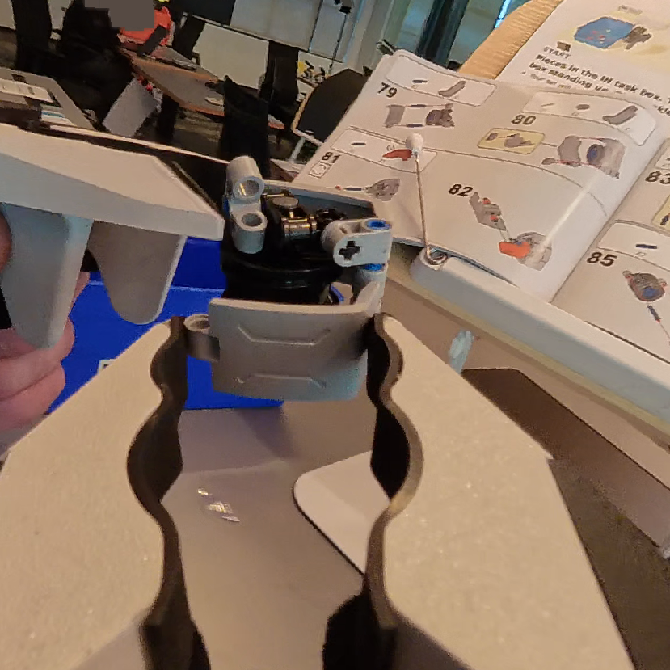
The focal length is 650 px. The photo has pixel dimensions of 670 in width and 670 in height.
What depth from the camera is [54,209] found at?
158 mm

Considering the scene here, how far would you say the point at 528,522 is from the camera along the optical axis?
0.083 meters

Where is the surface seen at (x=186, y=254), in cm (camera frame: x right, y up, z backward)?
(-11.5, 5.6, -49.2)

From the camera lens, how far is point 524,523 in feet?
0.273

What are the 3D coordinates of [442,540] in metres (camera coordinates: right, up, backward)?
(0.013, -0.026, -0.079)

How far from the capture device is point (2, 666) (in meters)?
0.059

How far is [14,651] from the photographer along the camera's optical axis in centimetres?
6.1

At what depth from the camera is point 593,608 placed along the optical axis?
0.072 meters

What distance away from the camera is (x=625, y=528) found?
3.31 inches

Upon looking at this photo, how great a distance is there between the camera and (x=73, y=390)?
1.284 feet

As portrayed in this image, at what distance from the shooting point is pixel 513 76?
16.14 inches
